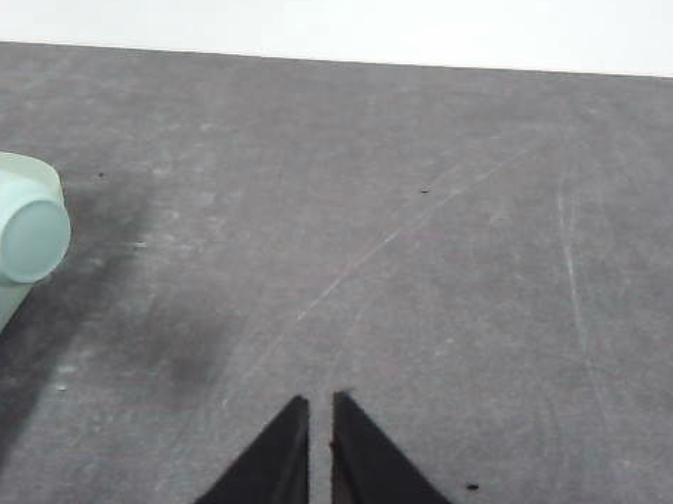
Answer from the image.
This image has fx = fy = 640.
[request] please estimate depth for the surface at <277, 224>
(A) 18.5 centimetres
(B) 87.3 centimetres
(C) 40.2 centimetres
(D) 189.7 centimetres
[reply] C
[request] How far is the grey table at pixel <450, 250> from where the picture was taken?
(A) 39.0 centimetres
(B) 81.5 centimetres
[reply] A
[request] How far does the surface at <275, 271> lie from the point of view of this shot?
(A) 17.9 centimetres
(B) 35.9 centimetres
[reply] B
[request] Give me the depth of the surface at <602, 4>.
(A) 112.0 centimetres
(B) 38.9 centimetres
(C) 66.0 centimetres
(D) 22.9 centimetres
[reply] C
